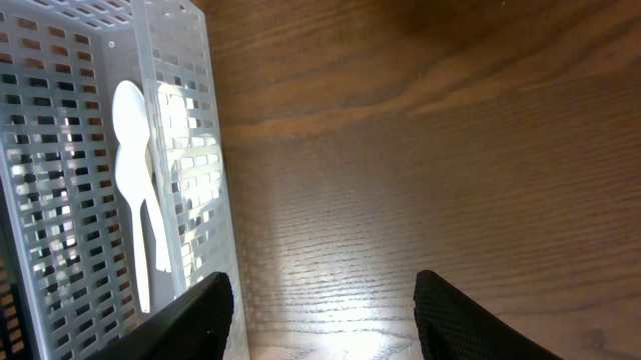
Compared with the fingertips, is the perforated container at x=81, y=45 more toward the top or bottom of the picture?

Top

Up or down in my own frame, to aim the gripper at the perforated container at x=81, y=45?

Up

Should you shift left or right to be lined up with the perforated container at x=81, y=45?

Left

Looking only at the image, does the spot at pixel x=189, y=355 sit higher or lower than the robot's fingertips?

Lower

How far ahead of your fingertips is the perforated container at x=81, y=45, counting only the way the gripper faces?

About 22.7 cm

